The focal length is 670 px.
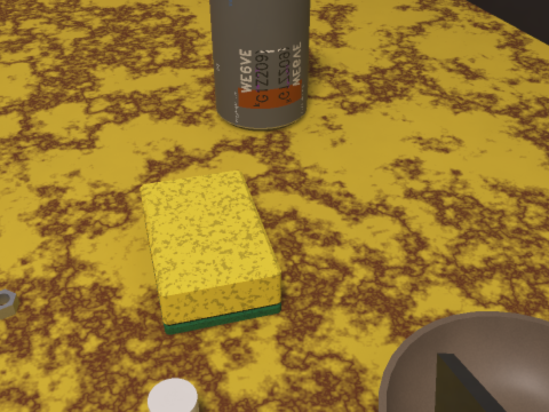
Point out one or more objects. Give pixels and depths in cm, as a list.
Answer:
- can [261,61]: 43.0 cm
- nut [2,299]: 33.4 cm
- sponge [209,252]: 32.3 cm

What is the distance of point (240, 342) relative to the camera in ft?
1.036

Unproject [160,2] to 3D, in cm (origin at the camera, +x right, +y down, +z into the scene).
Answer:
(-11.2, -19.9, 65.7)

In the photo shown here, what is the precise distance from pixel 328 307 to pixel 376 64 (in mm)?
277

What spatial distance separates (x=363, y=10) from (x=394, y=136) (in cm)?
22.7

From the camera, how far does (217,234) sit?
1.096ft

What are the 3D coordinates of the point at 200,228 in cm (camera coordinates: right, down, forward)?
(-3.7, 1.1, 33.8)

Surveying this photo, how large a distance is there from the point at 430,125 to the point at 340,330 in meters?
0.206

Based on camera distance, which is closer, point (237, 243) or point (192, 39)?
point (237, 243)

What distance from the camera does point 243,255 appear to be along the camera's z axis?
0.321 m

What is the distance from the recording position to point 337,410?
286 mm

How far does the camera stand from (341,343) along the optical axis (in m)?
0.315

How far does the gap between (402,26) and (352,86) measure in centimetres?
12.7

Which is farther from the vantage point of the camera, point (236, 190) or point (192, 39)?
point (192, 39)

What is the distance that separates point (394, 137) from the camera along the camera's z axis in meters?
0.459

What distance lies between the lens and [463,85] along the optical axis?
0.520 metres

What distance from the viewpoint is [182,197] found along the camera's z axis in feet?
1.175
